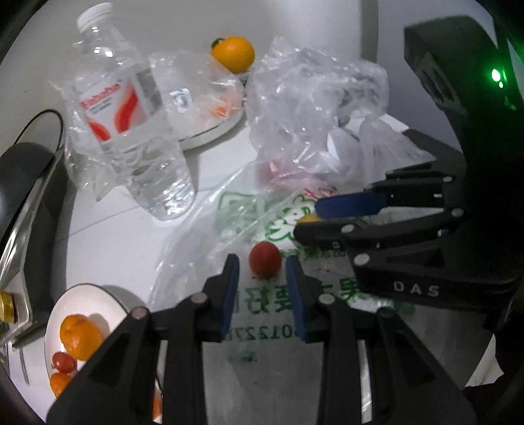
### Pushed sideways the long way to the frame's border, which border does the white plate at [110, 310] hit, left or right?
right

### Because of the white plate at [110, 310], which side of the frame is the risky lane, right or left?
left

